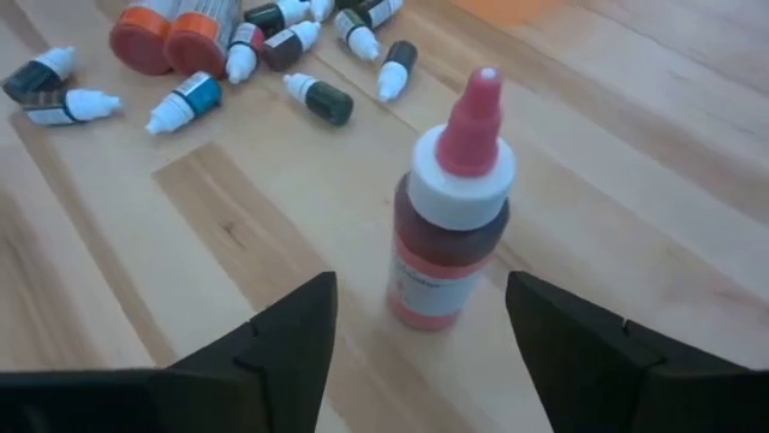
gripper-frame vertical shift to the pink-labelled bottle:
0.02 meters up.
